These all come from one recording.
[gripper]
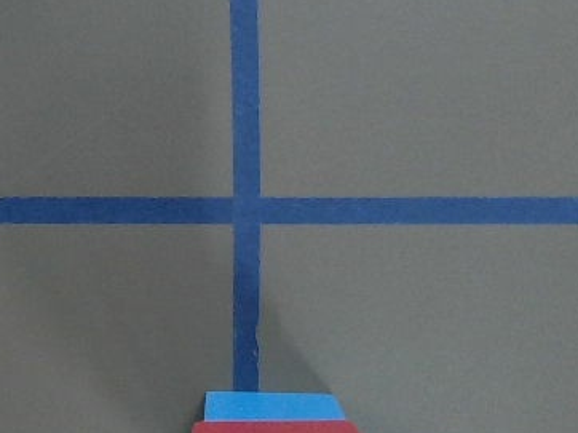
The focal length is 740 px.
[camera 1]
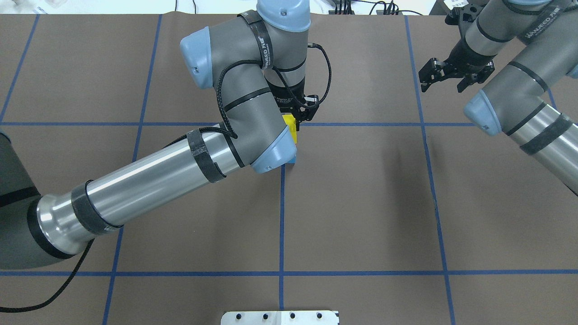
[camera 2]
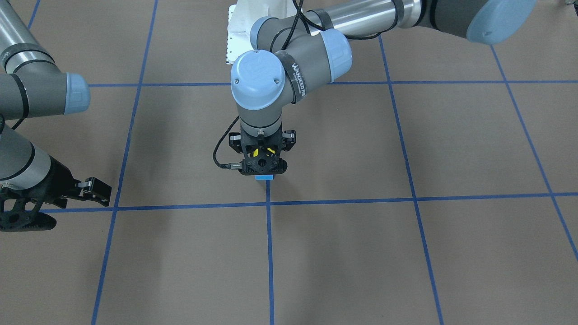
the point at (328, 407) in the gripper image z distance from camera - 269 mm
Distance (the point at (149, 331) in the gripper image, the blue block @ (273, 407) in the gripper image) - 55 mm
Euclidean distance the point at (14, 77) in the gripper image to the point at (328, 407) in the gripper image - 165 mm
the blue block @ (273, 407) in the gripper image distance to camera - 267 mm
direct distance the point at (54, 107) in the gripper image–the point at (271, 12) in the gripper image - 86 mm
